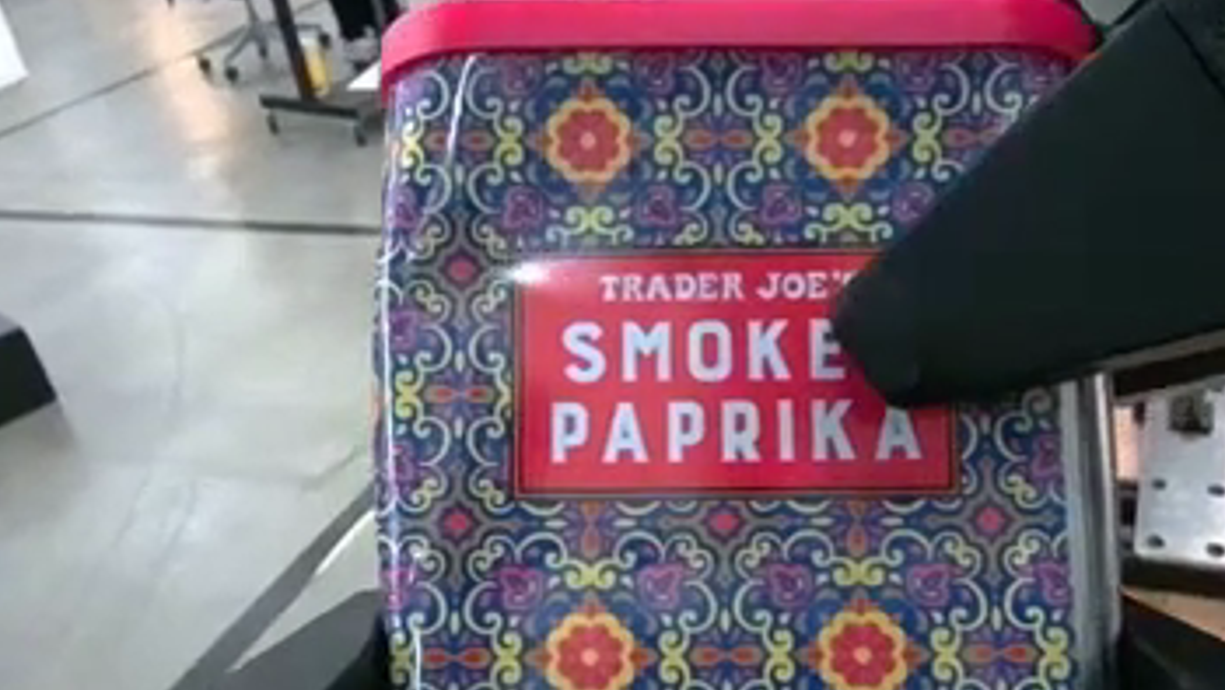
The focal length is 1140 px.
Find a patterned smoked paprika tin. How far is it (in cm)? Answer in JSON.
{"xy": [754, 583], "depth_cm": 9.0}
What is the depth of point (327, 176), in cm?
420.2
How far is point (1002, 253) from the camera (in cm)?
8.9
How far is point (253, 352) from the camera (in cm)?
307.0
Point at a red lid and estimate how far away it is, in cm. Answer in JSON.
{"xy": [939, 15], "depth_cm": 9.4}
